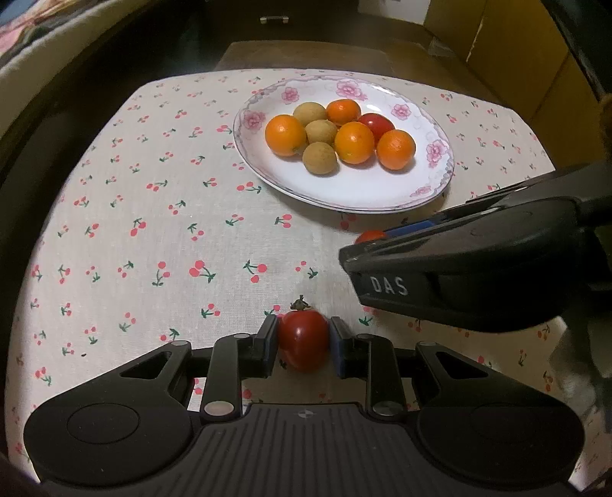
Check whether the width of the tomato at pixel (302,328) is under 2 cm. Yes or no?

No.

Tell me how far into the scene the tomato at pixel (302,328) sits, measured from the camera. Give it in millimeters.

144 mm.

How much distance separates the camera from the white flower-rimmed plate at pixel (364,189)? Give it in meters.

0.223 m.

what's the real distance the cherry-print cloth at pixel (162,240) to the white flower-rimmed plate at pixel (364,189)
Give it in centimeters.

16.2 cm.

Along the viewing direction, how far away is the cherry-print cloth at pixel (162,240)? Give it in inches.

7.7 in.

